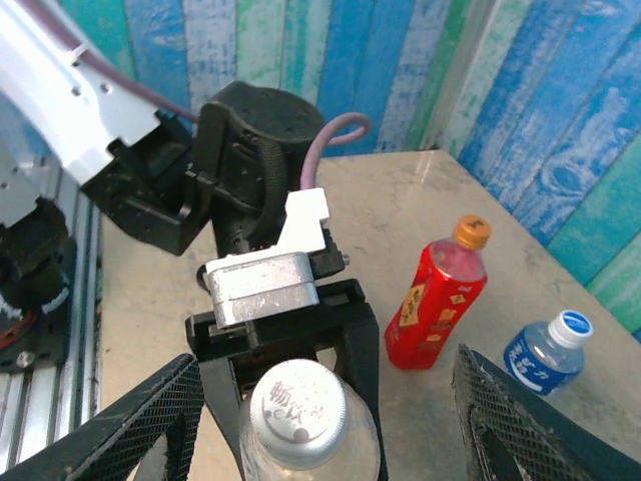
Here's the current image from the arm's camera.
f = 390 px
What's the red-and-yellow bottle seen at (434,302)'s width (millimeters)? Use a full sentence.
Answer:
The breadth of the red-and-yellow bottle seen at (434,302) is about 63 millimeters.
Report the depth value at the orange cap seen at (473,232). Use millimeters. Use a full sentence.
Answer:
The orange cap seen at (473,232) sits 347 millimeters from the camera.
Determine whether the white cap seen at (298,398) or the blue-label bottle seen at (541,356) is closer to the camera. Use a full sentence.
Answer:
In this photo, of the white cap seen at (298,398) and the blue-label bottle seen at (541,356), the one closer to the camera is the white cap.
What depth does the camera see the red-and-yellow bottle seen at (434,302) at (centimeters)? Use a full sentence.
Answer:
Looking through the camera, the red-and-yellow bottle seen at (434,302) is about 39 centimeters away.
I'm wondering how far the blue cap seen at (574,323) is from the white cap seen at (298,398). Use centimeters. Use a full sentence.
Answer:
The distance separating the white cap seen at (298,398) and the blue cap seen at (574,323) is roughly 35 centimeters.
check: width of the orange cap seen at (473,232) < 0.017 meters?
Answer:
No
